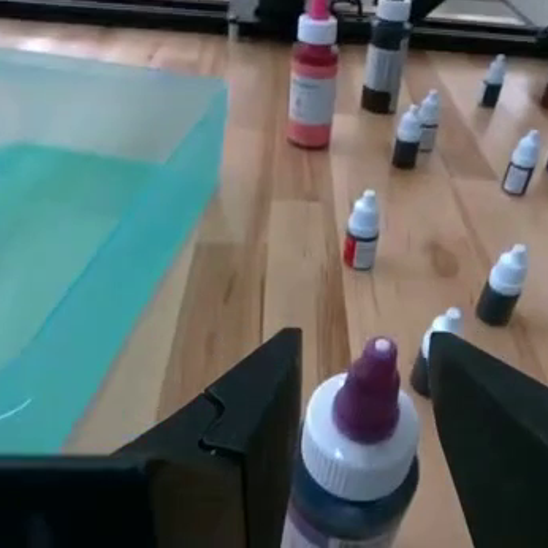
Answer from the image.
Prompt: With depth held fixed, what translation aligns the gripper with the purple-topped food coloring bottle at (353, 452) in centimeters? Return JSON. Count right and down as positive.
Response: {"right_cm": -0.5, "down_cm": 1.0}

